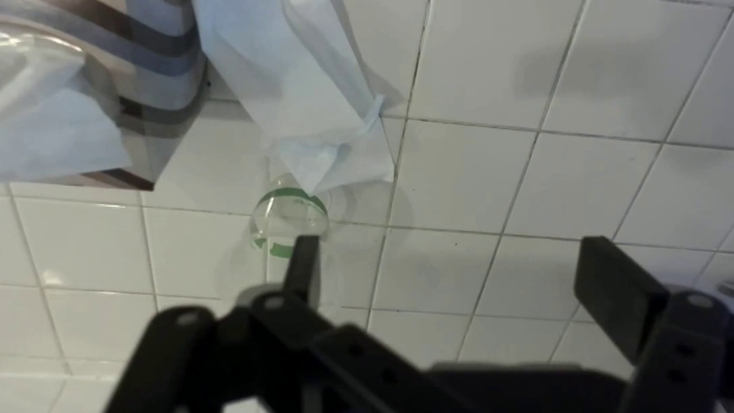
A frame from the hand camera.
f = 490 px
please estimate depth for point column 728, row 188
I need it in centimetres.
It's about 44.8 cm away.
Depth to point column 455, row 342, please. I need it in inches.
21.9 in.
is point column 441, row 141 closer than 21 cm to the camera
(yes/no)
No.
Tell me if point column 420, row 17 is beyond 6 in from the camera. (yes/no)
Yes.
